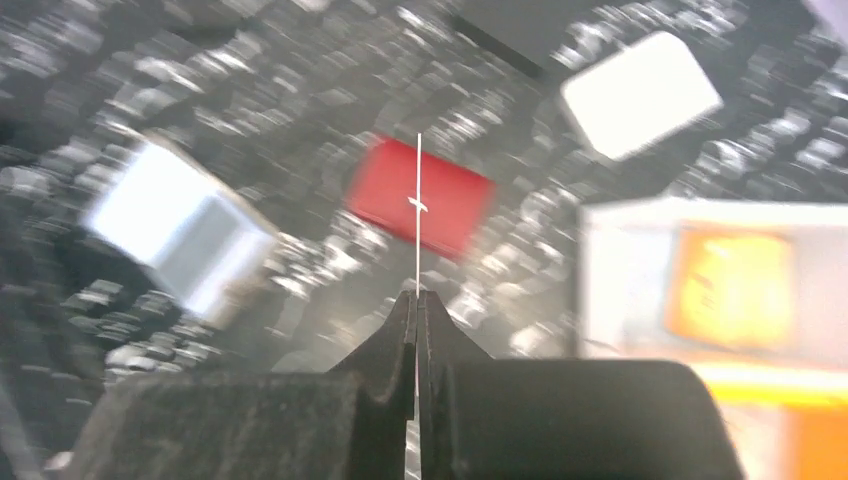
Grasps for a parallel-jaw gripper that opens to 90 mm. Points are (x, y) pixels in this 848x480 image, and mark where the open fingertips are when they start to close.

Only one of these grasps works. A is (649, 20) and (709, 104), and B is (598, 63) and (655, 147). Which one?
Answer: B

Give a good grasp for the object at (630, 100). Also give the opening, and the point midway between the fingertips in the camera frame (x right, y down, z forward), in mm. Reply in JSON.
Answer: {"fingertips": [[607, 57], [661, 145]], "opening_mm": 90, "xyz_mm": [181, -124, 371]}

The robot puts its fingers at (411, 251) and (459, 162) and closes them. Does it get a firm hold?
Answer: Yes

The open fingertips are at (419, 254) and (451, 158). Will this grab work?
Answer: Yes

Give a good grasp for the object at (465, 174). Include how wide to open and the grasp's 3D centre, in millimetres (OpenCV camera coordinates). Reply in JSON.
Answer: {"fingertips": [[399, 247], [442, 153]], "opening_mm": 90, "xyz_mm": [-3, -38, 376]}

